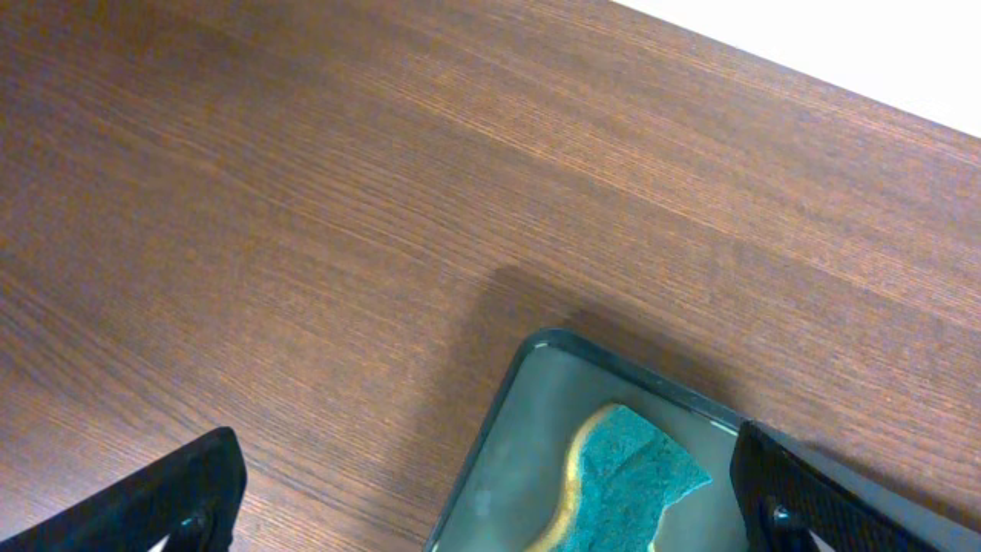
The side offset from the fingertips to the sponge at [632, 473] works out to 84 mm to the right.
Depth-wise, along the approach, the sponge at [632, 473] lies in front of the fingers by 144 mm.
